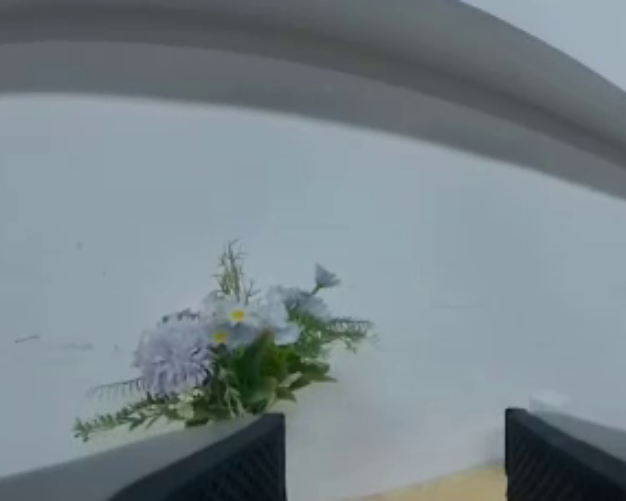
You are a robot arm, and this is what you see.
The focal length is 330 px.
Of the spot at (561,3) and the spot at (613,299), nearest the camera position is the spot at (561,3).
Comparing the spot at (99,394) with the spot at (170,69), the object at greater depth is the spot at (170,69).
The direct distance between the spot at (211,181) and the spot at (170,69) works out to 0.192 meters.
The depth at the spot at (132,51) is 0.456 meters.
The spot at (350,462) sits 0.439 meters from the camera.
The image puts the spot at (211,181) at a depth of 0.457 meters.
